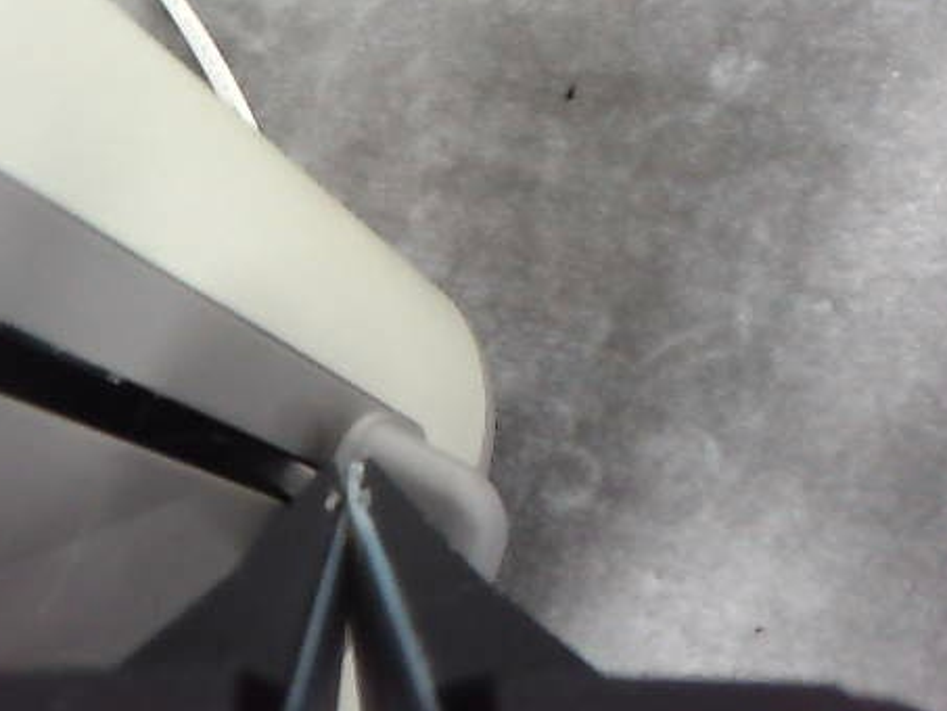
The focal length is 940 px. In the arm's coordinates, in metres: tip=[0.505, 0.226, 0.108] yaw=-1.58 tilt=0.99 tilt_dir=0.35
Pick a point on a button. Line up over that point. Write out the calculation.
Button: at (442, 490)
Going straight down, the gripper lands at: (558, 652)
Error right in the image ≈ 0.003 m
Error up in the image ≈ 0.012 m
Image right, in the arm's axes = (cos(yaw), sin(yaw)) = (cos(-1.58), sin(-1.58)) = (-0.009, -1.000)
Image up, in the arm's axes = (-sin(yaw), cos(yaw)) = (1.000, -0.009)
Move = error right × image right + error up × image up = 0.003 × (-0.009, -1.000) + 0.012 × (1.000, -0.009) = (0.012, -0.003) m
Target = tip + move = (0.505, 0.226) + (0.012, -0.003) = (0.517, 0.223) m
Length of the move = √(0.012² + (-0.003)²) = 0.012 m
Lined up before the move (within 0.02 m)? 0.012 < 0.02, so yes
